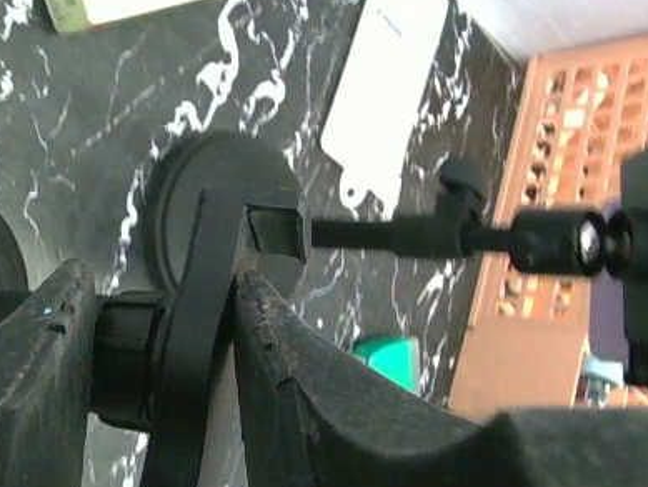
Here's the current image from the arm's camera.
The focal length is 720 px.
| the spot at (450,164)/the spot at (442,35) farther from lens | the spot at (442,35) |
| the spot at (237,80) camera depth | 16.3 in |
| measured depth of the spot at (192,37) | 15.3 in |
